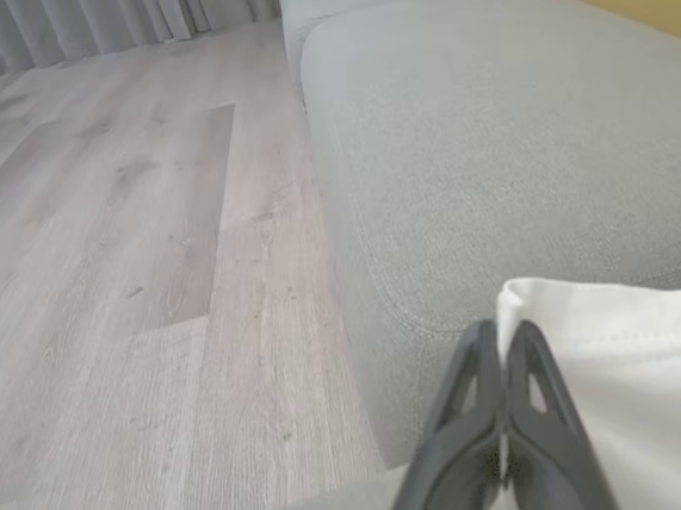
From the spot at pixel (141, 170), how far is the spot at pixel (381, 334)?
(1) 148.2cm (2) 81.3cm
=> 1
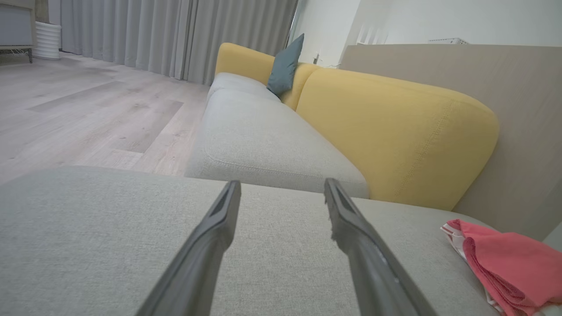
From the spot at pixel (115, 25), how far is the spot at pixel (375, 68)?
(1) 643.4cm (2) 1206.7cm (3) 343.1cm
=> 3
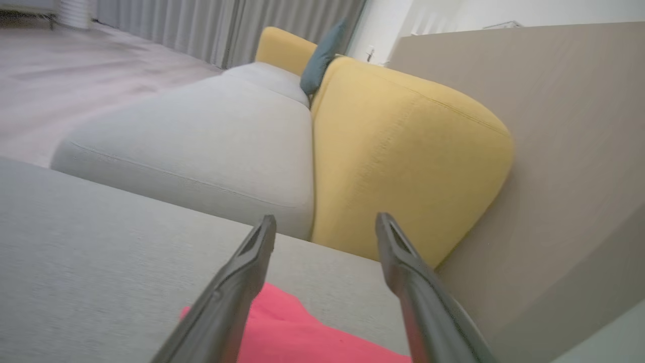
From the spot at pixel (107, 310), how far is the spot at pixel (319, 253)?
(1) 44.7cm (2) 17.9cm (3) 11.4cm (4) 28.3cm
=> 4
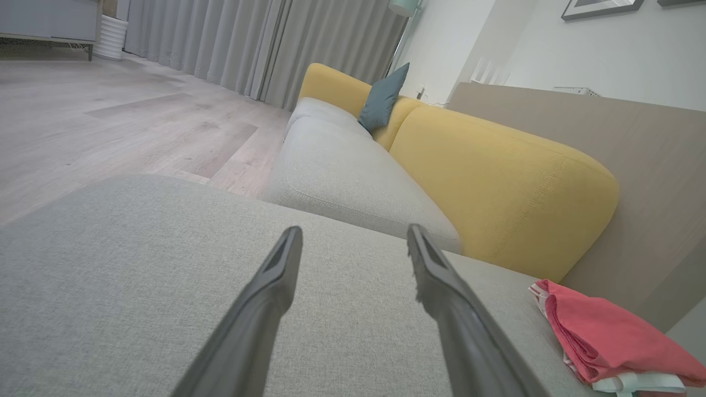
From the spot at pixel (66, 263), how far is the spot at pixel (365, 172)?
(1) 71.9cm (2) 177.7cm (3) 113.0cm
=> 1
